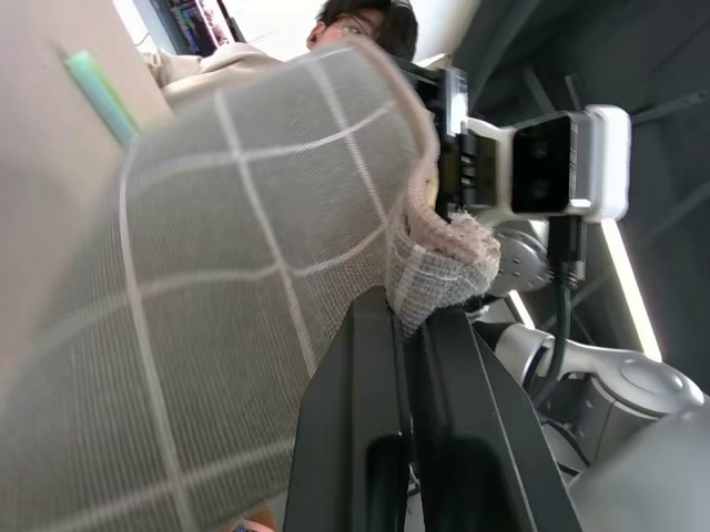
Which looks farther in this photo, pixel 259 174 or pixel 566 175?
pixel 566 175

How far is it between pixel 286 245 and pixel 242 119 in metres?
0.060

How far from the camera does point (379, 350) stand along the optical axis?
69mm

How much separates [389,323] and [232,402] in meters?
0.044

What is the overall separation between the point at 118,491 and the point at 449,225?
3.33 inches

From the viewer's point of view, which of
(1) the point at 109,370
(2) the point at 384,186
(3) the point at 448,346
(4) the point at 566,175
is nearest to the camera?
(3) the point at 448,346

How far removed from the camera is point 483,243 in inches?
3.09

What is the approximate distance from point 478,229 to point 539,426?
0.035 metres

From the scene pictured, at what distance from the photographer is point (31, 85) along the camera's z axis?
23.0 cm

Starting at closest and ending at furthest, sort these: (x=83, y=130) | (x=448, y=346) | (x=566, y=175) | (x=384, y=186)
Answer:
(x=448, y=346) < (x=384, y=186) < (x=566, y=175) < (x=83, y=130)

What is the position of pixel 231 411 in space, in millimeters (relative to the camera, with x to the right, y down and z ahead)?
(-27, 31, 94)

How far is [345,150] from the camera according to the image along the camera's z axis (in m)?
0.137

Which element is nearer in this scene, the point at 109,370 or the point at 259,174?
the point at 109,370

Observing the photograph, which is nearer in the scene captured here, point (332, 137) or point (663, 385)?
point (332, 137)

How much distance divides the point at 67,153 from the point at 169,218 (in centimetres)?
15.2

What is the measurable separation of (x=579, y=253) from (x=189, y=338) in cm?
16.7

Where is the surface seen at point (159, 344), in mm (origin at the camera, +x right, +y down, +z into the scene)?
(-46, 18, 102)

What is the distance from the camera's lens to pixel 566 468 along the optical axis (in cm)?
29.0

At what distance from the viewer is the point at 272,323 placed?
10.7 centimetres

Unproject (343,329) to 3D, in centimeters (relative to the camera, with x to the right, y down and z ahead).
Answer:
(-0.2, 1.1, 7.5)

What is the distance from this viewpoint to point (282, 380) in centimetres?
9.8

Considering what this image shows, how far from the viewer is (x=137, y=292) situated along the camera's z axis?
11.4cm

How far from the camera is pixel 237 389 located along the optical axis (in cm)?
9.7
